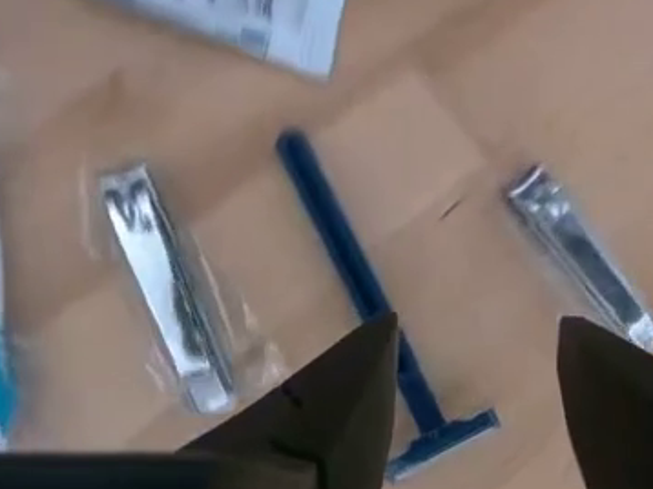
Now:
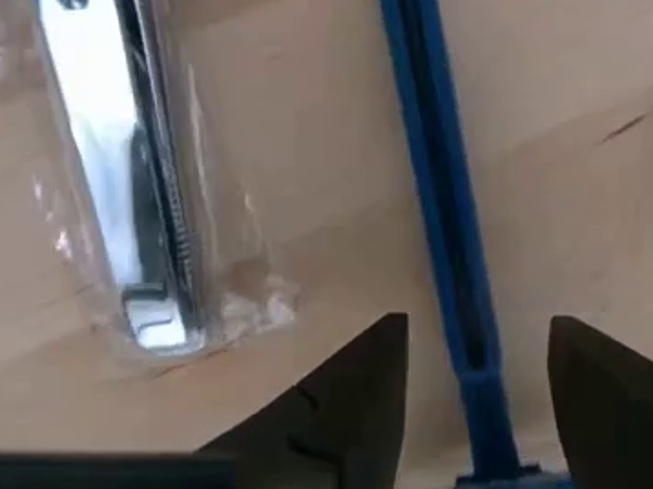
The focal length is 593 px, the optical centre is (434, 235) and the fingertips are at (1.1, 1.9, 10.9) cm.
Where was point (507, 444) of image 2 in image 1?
[435, 411]
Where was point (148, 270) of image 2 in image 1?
[195, 360]
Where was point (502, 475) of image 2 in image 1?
[433, 428]
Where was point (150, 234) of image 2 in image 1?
[191, 336]
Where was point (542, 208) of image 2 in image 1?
[417, 267]
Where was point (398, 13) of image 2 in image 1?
[302, 182]
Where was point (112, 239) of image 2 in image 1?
[172, 347]
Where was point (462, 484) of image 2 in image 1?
[414, 446]
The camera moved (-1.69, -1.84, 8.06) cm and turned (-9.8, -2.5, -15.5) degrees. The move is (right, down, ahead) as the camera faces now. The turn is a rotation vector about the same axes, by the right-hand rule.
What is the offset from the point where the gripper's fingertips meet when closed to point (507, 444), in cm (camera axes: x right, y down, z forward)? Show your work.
Match in image 1: (435, 411)
Lens distortion: small
Without the rotation = (435, 411) rotated by (9.8, 2.5, 15.5) degrees = (428, 304)
Disparity in y = 304 - 444 = -140 px
Pixels from centre = 304 - 235 = 69 px
Depth = (focal length × move down - pixels from centre × move ahead) / disparity = (593 × (-1.84) - 69 × 8.06) / (-140) = (-1091.12 - 556.14) / (-140) = -1647.26 / (-140) = 11.8 cm
Right of the camera = (x - centre x) × depth / focal length = (507 - 434) × 11.8 / 593 = 1.5 cm
Down from the camera = (y - centre y) × depth / focal length = (444 - 235) × 11.8 / 593 = 4.2 cm
Offset = (right, down, depth) - fingertips = (1.5, 4.2, 11.8) - (1.1, 1.9, 10.9) = (0.4, 2.3, 0.9) cm
Between the fingers? no
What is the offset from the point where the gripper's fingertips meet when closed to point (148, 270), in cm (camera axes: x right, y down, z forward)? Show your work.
Match in image 1: (195, 360)
Lens distortion: small
Without the rotation = (195, 360) rotated by (9.8, 2.5, 15.5) degrees = (217, 194)
Disparity in y = 194 - 270 = -76 px
Pixels from centre = 194 - 235 = -41 px
Depth = (focal length × move down - pixels from centre × move ahead) / disparity = (593 × (-1.84) - (-41) × 8.06) / (-76) = (-1091.12 - (-330.46)) / (-76) = -760.66 / (-76) = 10.0 cm
Right of the camera = (x - centre x) × depth / focal length = (148 - 434) × 10.0 / 593 = -4.8 cm
Down from the camera = (y - centre y) × depth / focal length = (270 - 235) × 10.0 / 593 = 0.6 cm
Offset = (right, down, depth) - fingertips = (-4.8, 0.6, 10.0) - (1.1, 1.9, 10.9) = (-5.9, -1.3, -0.9) cm
Between the fingers? no
